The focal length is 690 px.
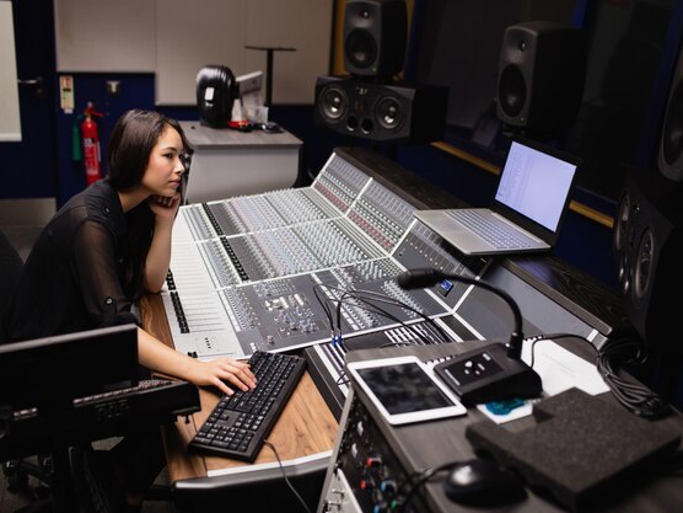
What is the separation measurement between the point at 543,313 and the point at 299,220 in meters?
1.12

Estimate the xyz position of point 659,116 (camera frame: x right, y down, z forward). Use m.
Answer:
(1.12, -0.49, 2.44)

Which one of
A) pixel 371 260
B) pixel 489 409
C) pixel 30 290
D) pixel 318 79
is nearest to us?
pixel 489 409

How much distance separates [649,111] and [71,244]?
2002 millimetres

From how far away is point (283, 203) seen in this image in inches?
108

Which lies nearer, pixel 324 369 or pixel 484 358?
pixel 484 358

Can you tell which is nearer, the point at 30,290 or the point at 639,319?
the point at 639,319

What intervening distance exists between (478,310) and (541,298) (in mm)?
177

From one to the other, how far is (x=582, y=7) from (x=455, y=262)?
1.51 meters

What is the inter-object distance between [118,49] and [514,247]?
130 inches

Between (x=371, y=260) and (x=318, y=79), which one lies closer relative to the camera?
(x=371, y=260)

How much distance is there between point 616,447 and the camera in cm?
97

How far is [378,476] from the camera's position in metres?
1.16

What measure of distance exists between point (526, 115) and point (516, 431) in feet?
4.09

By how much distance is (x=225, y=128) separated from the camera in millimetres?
3562

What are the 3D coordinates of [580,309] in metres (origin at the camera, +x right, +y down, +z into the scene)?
(0.54, 0.12, 1.56)

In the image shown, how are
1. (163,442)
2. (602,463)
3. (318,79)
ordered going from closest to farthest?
(602,463) → (163,442) → (318,79)

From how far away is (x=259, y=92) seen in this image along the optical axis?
3.82 meters

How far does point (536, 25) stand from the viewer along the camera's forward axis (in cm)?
207

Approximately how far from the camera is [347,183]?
2729mm

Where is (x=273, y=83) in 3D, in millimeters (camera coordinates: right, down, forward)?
(-467, -1185, 4716)

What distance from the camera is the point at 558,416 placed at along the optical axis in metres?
1.04

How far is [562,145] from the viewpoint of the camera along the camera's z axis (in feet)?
9.98
